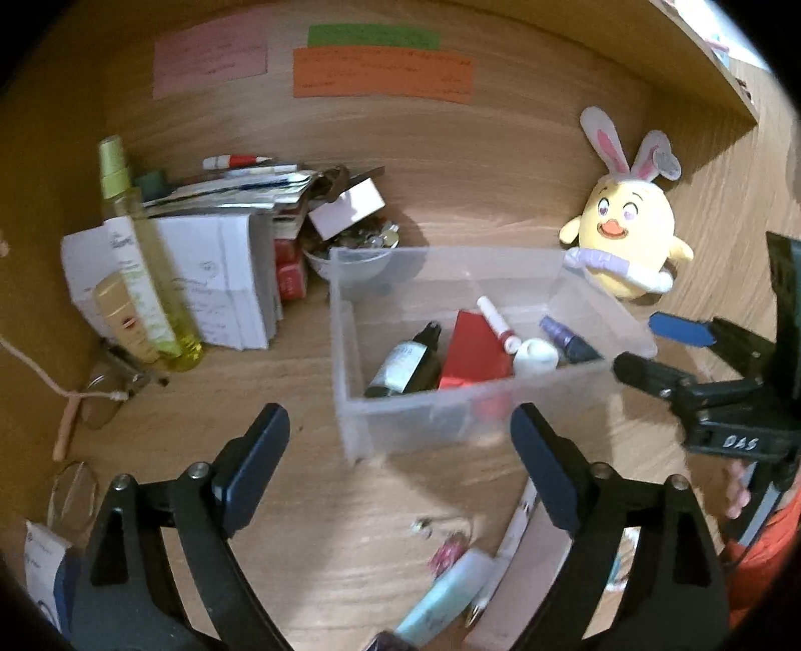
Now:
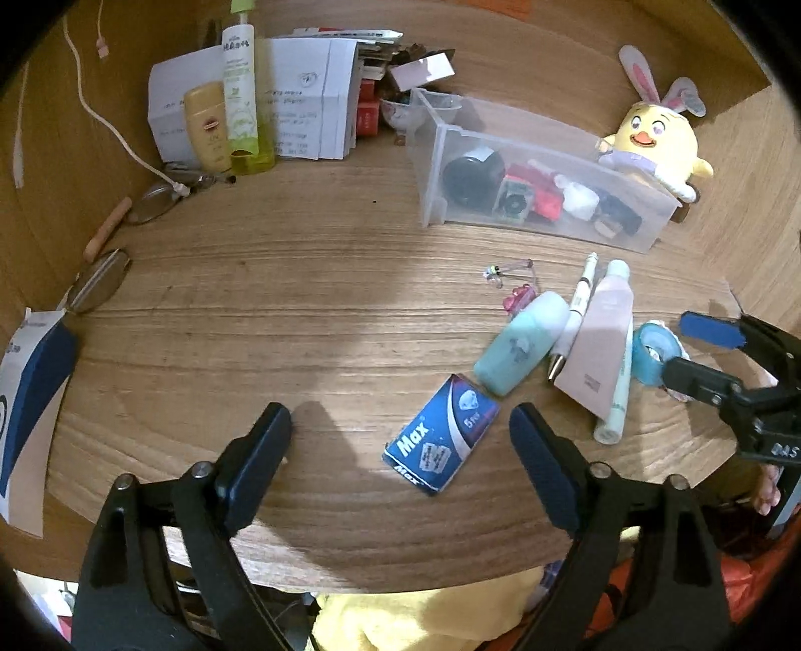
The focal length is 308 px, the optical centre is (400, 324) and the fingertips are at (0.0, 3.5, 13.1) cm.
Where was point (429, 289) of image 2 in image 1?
[357, 552]
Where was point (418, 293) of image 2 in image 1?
[347, 557]
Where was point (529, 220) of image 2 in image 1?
[470, 429]
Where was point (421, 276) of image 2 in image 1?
[348, 539]
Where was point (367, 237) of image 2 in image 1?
[294, 488]
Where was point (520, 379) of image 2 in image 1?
[437, 634]
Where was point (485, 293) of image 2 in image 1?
[413, 548]
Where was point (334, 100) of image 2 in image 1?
[241, 294]
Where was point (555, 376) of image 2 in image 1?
[470, 629]
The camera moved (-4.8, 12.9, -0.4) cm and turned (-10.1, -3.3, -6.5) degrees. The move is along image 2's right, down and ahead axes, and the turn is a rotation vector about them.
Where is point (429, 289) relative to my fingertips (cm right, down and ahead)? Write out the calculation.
Match in image 1: (357, 552)
Lens distortion: too large to triangulate
Depth ≈ 17.7 cm
Right of the camera = (x - centre x) * depth / focal length = (429 - 400) * 17.7 / 308 = 1.7 cm
Down from the camera = (y - centre y) * depth / focal length = (289 - 324) * 17.7 / 308 = -2.0 cm
Offset = (right, down, depth) - fingertips = (1.7, -2.0, 17.7) - (0.0, 3.5, 13.1) = (1.7, -5.5, 4.6) cm
If I closed now, would that point be between the fingertips? no
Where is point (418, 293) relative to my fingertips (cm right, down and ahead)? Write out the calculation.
Match in image 1: (347, 557)
Lens distortion: too large to triangulate
Depth ≈ 17.4 cm
Right of the camera = (x - centre x) * depth / focal length = (418 - 400) * 17.4 / 308 = 1.0 cm
Down from the camera = (y - centre y) * depth / focal length = (293 - 324) * 17.4 / 308 = -1.8 cm
Offset = (right, down, depth) - fingertips = (1.0, -1.8, 17.4) - (0.0, 3.5, 13.1) = (1.0, -5.3, 4.3) cm
If I closed now, would that point be between the fingertips? no
